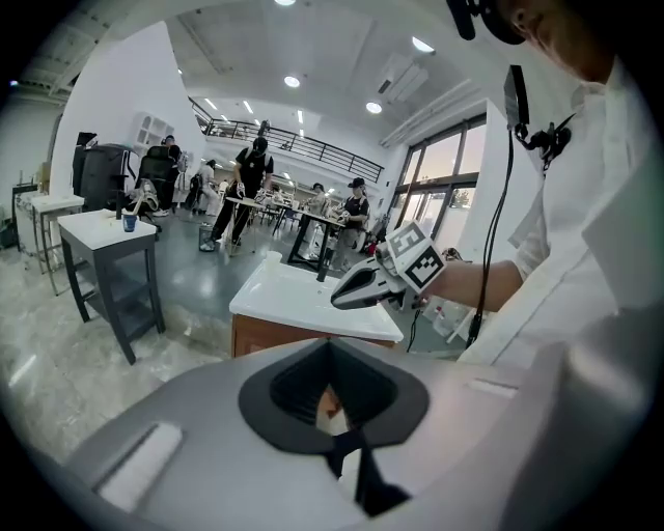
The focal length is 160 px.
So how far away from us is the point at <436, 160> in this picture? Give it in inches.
125.3
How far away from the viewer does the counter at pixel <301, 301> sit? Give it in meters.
0.565
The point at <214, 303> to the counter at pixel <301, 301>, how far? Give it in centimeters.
85.5
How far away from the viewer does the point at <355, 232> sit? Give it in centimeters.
250.3
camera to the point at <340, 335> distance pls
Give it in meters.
0.489
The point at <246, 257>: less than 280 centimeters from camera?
Yes
